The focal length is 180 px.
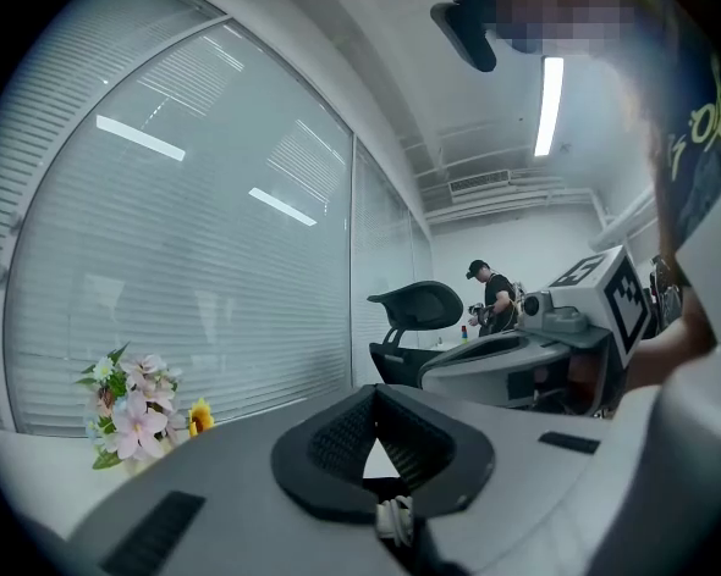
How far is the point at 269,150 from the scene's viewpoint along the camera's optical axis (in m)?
0.56

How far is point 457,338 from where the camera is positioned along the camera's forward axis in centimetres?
244.2

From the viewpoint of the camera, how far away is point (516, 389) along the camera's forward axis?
76mm

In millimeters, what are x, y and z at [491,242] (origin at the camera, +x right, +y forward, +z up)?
(2069, 2462, 734)

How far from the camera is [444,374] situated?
10.1 cm

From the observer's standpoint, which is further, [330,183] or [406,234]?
[406,234]

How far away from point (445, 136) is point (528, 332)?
9.603ft

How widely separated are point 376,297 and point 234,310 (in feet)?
1.40

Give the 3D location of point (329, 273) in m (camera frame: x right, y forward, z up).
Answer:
(-0.136, 0.796, 0.061)

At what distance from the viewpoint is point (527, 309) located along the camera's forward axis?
0.433ft

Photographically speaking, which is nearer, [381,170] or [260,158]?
[260,158]

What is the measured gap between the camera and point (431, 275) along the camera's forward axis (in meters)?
2.69

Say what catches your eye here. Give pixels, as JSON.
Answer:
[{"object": "white coiled cord", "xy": [394, 519]}]

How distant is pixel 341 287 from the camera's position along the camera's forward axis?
2.798 ft

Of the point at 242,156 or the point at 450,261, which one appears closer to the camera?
the point at 242,156

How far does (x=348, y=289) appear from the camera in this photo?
0.89 meters

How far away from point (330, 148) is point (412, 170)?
2.19m

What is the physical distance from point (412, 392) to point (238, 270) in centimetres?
55.0
